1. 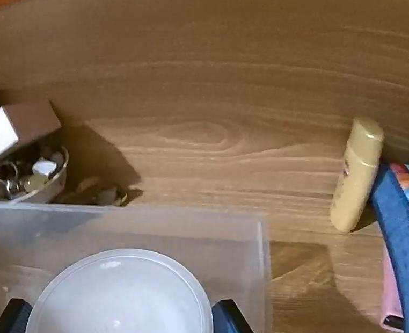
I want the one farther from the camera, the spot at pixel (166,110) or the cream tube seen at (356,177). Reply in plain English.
Between the spot at pixel (166,110) and the cream tube seen at (356,177), the more distant from the lens is the spot at pixel (166,110).
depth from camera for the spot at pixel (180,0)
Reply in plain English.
The camera is separated from the spot at pixel (180,0) by 9.7in.
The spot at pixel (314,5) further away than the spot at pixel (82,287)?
Yes.
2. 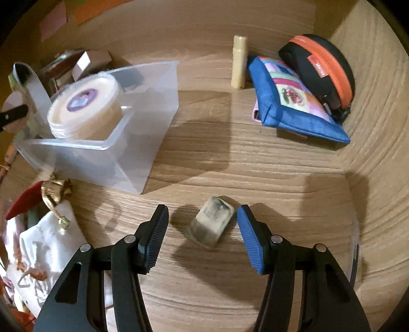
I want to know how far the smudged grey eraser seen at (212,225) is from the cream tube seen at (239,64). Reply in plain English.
Taking depth into account, the smudged grey eraser seen at (212,225) and the cream tube seen at (239,64) are 9.6in apart.
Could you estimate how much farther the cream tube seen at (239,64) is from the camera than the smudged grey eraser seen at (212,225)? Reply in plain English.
The cream tube seen at (239,64) sits deeper in the scene than the smudged grey eraser seen at (212,225), by 3.7in.
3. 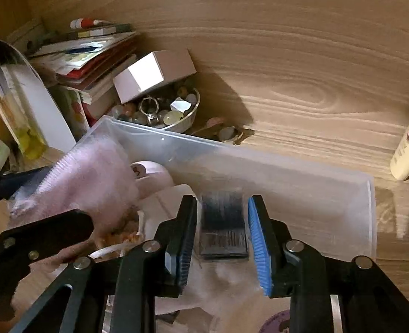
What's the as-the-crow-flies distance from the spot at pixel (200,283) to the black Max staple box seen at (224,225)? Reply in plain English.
As the crow flies, the spot at pixel (200,283) to the black Max staple box seen at (224,225) is 1.4in.
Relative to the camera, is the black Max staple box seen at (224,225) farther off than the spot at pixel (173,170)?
No.
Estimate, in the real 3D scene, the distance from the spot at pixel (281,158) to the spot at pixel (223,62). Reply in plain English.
The vector from the spot at pixel (281,158) to the spot at pixel (223,62) has a length of 5.9in.
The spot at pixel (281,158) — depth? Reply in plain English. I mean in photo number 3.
The camera is separated from the spot at pixel (281,158) by 6.6in.
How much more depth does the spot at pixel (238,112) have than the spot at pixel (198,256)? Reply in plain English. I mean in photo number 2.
Relative to the camera, the spot at pixel (238,112) is deeper than the spot at pixel (198,256) by 4.2in.
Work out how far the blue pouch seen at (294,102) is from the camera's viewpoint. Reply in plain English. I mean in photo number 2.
The z-distance from the camera to the blue pouch seen at (294,102) is 5.3in.
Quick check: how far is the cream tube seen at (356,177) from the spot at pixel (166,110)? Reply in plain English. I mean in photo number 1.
In the real scene, the cream tube seen at (356,177) and the spot at pixel (166,110) are separated by 6.9in, point to point.
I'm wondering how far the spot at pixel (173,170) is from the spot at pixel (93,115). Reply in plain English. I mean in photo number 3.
From the spot at pixel (93,115) to the spot at pixel (173,170) it is 4.8in.
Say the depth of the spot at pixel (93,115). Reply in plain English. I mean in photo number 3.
The estimated depth of the spot at pixel (93,115) from the camera is 9.9in.
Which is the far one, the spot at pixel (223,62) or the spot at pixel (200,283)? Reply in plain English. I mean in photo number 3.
In terms of distance to the camera, between the spot at pixel (223,62) and the spot at pixel (200,283) the larger belongs to the spot at pixel (223,62).
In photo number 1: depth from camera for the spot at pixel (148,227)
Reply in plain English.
From where the picture was taken, the spot at pixel (148,227) is about 8.5in away.
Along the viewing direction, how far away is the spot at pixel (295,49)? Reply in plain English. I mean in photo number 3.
The spot at pixel (295,49) appears at a camera distance of 8.2in.
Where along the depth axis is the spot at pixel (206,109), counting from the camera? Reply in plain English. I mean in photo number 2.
The spot at pixel (206,109) has a depth from the camera of 8.7in.
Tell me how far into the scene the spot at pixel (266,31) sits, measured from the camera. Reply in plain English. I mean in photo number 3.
The range from the camera to the spot at pixel (266,31) is 8.2in.
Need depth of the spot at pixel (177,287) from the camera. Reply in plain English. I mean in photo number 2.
The image puts the spot at pixel (177,287) at a depth of 3.7in.
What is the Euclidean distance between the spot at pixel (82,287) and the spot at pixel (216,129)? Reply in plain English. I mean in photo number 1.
From the spot at pixel (82,287) to the spot at pixel (216,129) it is 9.0in.
